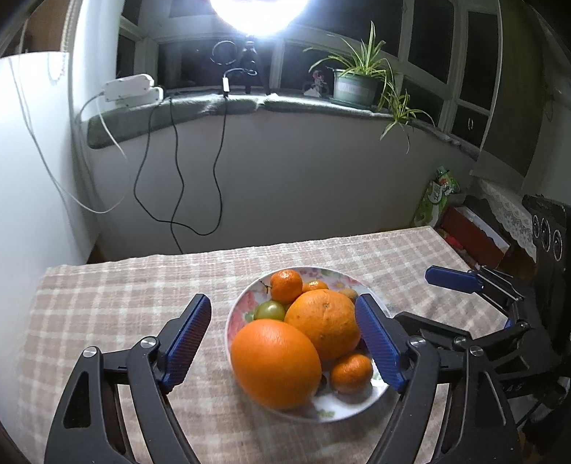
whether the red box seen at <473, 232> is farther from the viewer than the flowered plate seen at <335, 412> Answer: yes
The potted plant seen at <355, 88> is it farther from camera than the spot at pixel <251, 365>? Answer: yes
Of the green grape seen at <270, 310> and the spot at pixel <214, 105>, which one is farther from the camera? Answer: spot at pixel <214, 105>
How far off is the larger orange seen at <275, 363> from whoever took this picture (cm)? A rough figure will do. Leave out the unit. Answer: 13
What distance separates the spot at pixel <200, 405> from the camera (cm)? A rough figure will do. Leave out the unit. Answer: 15
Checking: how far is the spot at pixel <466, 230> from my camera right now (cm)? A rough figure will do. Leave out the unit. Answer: 67
